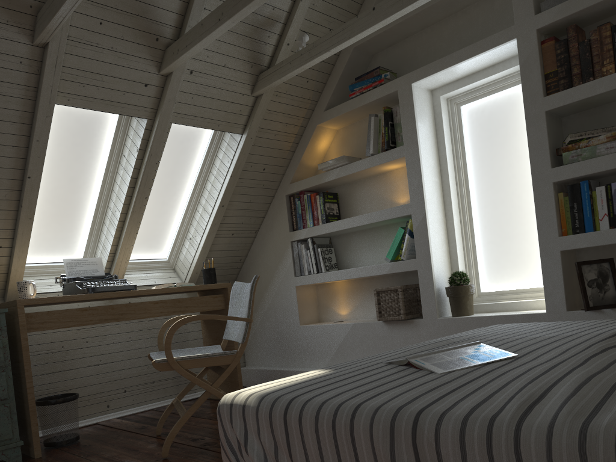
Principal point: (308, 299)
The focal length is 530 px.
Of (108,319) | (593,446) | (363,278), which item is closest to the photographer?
(593,446)

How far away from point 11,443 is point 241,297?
52.2 inches

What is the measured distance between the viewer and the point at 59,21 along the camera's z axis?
7.01ft

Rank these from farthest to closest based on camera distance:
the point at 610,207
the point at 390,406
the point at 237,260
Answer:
the point at 237,260, the point at 610,207, the point at 390,406

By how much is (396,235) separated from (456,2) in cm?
128

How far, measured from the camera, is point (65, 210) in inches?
127

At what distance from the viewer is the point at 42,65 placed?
7.75 feet

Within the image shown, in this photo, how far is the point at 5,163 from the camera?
101 inches

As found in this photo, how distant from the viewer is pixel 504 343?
4.92ft

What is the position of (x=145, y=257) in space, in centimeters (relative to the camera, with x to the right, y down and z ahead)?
(-119, -31, 389)

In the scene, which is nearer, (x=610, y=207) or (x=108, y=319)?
(x=610, y=207)

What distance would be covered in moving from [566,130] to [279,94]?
1.64m

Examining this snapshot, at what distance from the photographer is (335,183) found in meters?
3.57

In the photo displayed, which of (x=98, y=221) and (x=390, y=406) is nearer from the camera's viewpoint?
(x=390, y=406)

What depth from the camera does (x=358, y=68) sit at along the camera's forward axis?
11.0 ft

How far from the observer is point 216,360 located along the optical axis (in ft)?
8.14

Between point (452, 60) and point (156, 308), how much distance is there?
85.6 inches

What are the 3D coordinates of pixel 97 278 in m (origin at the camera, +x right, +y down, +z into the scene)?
(-1.29, -0.13, 3.24)

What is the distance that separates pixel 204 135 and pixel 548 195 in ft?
6.97

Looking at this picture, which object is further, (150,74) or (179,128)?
(179,128)

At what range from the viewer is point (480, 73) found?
9.45ft

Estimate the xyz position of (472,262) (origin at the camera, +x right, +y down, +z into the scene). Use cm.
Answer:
(97, -22, 311)

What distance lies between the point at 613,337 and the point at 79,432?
2926 mm
